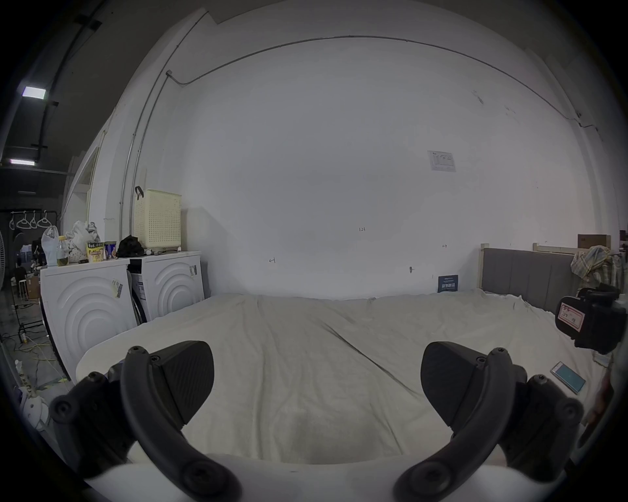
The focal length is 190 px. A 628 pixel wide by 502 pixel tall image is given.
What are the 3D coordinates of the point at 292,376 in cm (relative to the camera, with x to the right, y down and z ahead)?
(-6.0, 35.2, 44.8)

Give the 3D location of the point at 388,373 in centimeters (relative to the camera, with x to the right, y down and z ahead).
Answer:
(20.9, 34.5, 42.9)

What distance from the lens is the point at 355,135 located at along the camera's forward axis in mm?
1187

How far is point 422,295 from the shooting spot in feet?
3.533

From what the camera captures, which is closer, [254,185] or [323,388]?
[323,388]

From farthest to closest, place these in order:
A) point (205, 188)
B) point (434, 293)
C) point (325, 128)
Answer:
point (205, 188)
point (325, 128)
point (434, 293)

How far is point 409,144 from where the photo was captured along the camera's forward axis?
1.117 metres

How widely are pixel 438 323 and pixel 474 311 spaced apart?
25.2cm

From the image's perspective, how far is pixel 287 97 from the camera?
1254 mm

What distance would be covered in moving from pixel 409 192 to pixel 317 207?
658mm

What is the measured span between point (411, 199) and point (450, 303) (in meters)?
0.728

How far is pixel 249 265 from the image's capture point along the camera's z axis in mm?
1370

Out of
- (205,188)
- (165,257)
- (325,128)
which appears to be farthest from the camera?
(205,188)

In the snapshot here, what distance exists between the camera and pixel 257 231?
1.348 meters

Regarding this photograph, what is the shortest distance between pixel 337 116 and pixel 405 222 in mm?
959

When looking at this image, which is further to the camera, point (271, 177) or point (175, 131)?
point (175, 131)

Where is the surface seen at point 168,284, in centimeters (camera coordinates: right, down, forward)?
(-94.4, 21.5, 95.9)

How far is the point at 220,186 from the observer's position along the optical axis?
4.560 ft

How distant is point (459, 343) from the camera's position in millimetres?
481

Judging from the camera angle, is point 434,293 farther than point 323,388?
Yes

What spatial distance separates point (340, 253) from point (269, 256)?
514 mm

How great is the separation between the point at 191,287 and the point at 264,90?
185.0 centimetres

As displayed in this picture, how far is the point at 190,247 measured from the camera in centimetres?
147.4
